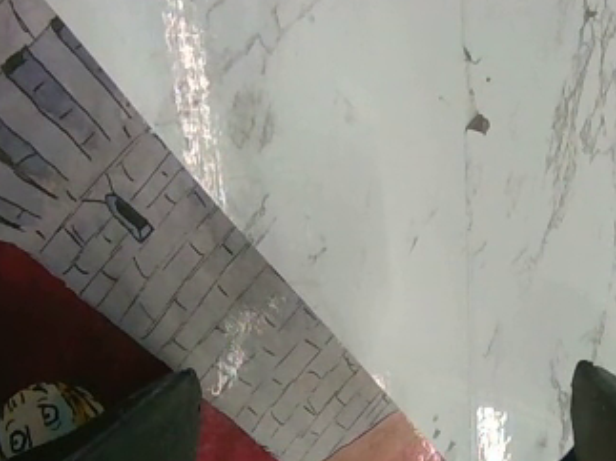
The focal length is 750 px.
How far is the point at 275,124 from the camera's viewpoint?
168 mm

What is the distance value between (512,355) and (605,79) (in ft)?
0.364

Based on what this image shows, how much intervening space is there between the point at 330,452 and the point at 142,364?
0.195ft

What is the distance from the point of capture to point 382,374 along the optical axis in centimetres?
20.9

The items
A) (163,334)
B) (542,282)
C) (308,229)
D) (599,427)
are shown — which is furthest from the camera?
(542,282)

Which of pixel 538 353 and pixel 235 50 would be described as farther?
pixel 538 353

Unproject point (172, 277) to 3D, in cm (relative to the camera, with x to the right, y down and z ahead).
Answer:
(-2.6, 0.9, 14.7)

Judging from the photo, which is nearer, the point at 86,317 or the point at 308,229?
the point at 86,317

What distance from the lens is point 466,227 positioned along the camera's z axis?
22.7 centimetres

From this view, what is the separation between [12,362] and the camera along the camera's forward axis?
0.128 meters

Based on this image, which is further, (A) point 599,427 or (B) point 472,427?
(B) point 472,427

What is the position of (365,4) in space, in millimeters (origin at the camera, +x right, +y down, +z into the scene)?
(14, -54, 182)

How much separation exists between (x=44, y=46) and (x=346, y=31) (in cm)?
7.6

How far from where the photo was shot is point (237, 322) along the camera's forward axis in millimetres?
158

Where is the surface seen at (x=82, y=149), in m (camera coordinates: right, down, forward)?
(-0.037, -0.013, 0.131)

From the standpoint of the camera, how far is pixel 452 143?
0.215 m

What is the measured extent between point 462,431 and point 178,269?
5.45 inches

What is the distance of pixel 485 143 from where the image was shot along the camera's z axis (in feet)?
0.746

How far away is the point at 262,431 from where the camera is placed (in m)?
0.167

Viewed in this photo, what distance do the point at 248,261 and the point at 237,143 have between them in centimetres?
2.5

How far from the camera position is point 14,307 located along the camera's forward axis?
0.418 ft

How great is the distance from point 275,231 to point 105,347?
0.161 ft

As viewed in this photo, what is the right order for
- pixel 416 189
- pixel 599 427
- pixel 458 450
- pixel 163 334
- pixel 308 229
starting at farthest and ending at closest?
pixel 458 450 → pixel 416 189 → pixel 308 229 → pixel 163 334 → pixel 599 427
